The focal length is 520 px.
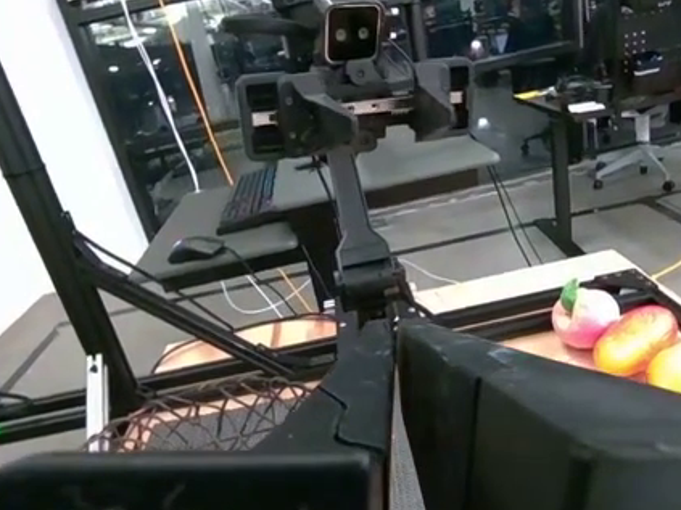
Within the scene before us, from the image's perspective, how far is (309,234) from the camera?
1.052 m

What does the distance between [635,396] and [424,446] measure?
0.037 m

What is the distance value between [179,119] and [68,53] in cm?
82.0

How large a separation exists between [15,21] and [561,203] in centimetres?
335.1

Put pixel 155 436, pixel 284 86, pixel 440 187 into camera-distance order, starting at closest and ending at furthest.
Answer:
1. pixel 284 86
2. pixel 155 436
3. pixel 440 187

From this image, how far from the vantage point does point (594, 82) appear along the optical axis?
233.6 cm

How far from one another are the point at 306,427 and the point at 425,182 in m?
0.991

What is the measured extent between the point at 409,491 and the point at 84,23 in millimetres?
3867

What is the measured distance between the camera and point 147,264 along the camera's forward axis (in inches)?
43.36

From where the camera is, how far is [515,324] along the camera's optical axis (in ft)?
2.336

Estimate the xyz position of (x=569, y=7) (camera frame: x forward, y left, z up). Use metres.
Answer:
(3.498, -1.558, 1.692)

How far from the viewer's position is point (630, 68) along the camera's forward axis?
2052mm

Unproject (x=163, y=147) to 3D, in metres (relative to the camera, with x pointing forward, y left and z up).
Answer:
(3.736, 1.271, 0.775)

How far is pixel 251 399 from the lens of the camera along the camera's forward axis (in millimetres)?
702

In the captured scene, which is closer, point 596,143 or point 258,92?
point 258,92

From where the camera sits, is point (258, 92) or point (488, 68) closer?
point (258, 92)

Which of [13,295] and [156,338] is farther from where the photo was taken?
[13,295]

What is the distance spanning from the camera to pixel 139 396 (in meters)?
0.722

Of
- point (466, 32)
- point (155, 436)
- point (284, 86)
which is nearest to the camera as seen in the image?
point (284, 86)

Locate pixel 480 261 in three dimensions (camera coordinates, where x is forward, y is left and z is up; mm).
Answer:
(2841, -764, -34)

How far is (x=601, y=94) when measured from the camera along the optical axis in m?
2.225

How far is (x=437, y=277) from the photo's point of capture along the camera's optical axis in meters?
2.766

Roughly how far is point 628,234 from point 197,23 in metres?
2.941
